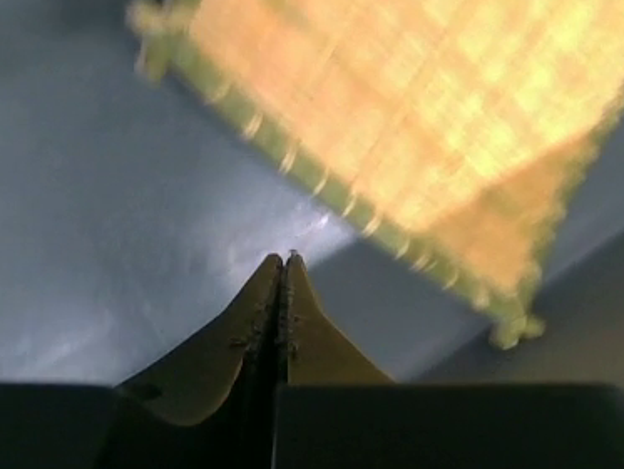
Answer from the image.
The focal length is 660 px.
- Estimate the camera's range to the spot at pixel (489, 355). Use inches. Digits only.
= 12.2
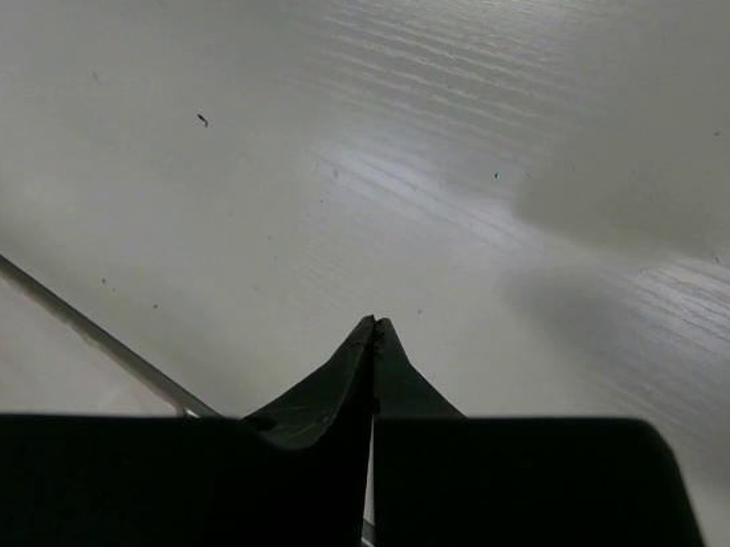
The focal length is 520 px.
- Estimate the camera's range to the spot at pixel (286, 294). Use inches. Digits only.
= 10.2
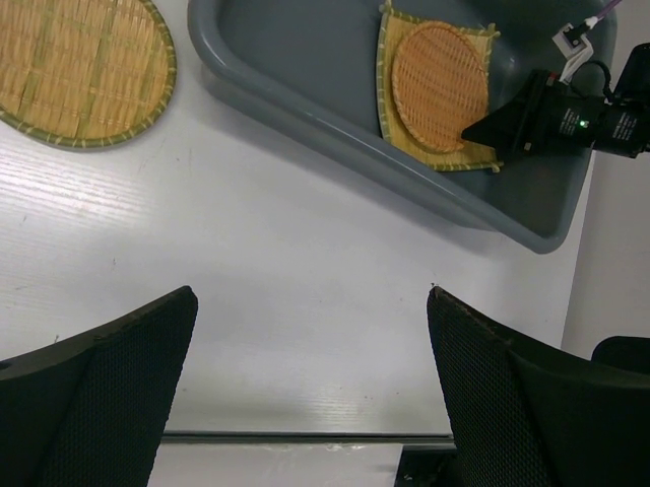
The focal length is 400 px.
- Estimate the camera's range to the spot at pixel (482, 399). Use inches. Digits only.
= 3.7
